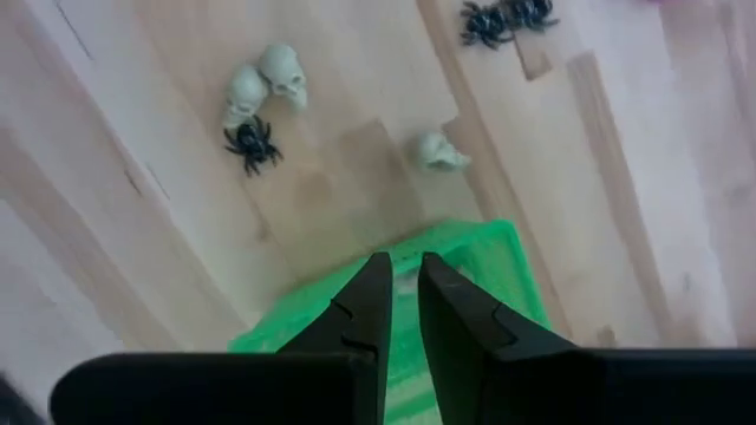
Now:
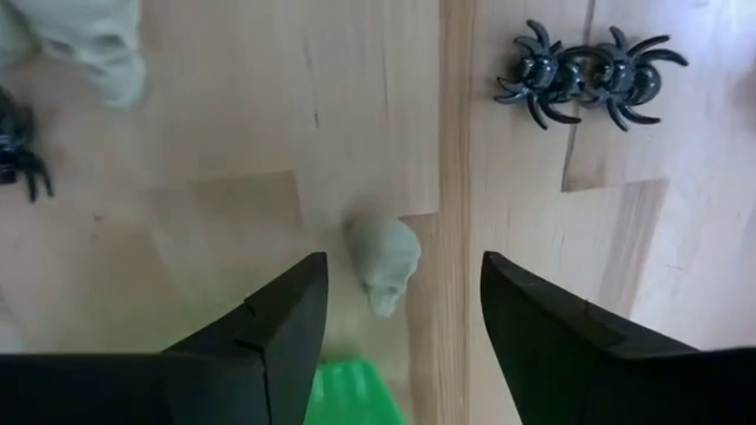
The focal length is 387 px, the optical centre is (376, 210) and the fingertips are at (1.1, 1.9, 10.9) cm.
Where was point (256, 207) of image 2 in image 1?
[367, 143]
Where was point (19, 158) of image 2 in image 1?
[265, 149]
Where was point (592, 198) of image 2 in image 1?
[549, 79]
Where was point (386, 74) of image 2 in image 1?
[406, 54]
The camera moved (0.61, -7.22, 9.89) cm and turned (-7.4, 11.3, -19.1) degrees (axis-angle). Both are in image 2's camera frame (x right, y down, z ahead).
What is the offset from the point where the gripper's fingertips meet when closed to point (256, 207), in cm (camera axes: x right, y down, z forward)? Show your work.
Match in image 1: (367, 143)
Lens distortion: small
Without the rotation = (367, 143) rotated by (7.4, -11.3, 19.1) degrees = (322, 77)
Shift in y = 77 − 207 = -130 px
Pixels from centre = 77 − 210 = -133 px
Depth = (focal length × move down − pixels from centre × move ahead) / shift = (387 × (-7.22) − (-133) × 9.89) / (-130) = (-2794.14 − (-1315.37)) / (-130) = -1478.77 / (-130) = 11.4 cm
Right of the camera = (x − centre x) × depth / focal length = (256 − 376) × 11.4 / 387 = -3.5 cm
Down from the camera = (y − centre y) × depth / focal length = (207 − 210) × 11.4 / 387 = -0.1 cm
From the fingertips = (right, down, depth) − fingertips = (-3.5, -0.1, 11.4) − (1.1, 1.9, 10.9) = (-4.6, -2.0, 0.5) cm
Would the fingertips close on that exact spot? maybe
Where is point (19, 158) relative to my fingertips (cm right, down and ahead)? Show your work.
Match in image 1: (265, 149)
Lens distortion: small
Without the rotation = (265, 149) rotated by (7.4, -11.3, 19.1) degrees = (211, 40)
Shift in x = 211 − 19 = 192 px
Pixels from centre = 211 − 376 = -165 px
Depth = (focal length × move right − pixels from centre × move ahead) / shift = (387 × 0.61 − (-165) × 9.89) / 192 = (236.07 − (-1631.85)) / 192 = 1867.92 / 192 = 9.7 cm
Right of the camera = (x − centre x) × depth / focal length = (19 − 376) × 9.7 / 387 = -8.9 cm
Down from the camera = (y − centre y) × depth / focal length = (158 − 210) × 9.7 / 387 = -1.3 cm
From the fingertips = (right, down, depth) − fingertips = (-8.9, -1.3, 9.7) − (1.1, 1.9, 10.9) = (-10.0, -3.2, -1.2) cm
Would the fingertips close on that exact spot? no
